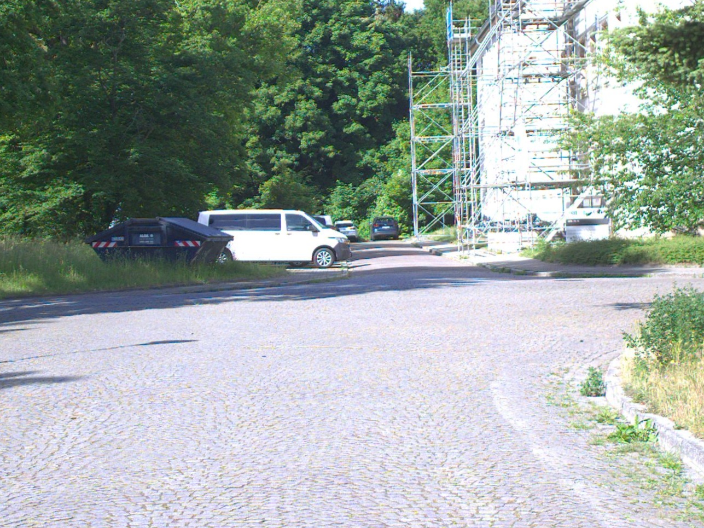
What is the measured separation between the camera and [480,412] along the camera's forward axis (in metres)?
15.3

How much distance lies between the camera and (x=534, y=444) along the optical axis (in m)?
13.3

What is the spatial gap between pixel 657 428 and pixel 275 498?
417cm

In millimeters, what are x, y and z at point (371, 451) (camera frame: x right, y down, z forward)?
(134, 1280, 12877)

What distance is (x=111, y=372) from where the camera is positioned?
20119mm

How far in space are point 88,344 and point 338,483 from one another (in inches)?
574

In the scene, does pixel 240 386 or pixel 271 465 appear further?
pixel 240 386

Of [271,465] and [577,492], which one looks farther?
[271,465]

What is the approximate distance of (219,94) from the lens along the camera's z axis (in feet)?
257

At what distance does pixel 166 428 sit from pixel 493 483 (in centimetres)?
427

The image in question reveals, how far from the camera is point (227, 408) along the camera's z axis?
16031mm

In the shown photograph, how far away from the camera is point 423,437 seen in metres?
13.8

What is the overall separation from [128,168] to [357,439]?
64353mm

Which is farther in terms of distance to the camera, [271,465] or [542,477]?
[271,465]

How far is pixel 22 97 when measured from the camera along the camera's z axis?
2458 inches

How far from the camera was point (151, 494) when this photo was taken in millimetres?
11040

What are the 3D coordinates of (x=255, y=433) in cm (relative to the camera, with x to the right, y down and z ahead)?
(-73, 127, 1415)

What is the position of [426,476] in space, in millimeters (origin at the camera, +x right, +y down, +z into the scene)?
(462, 1296, 11534)

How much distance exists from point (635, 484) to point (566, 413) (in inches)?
156

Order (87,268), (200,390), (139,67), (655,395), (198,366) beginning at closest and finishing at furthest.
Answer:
(655,395) → (200,390) → (198,366) → (87,268) → (139,67)

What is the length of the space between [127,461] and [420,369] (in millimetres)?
6494

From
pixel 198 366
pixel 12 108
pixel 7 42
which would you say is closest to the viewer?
pixel 198 366

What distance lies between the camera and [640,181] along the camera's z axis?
51.3m
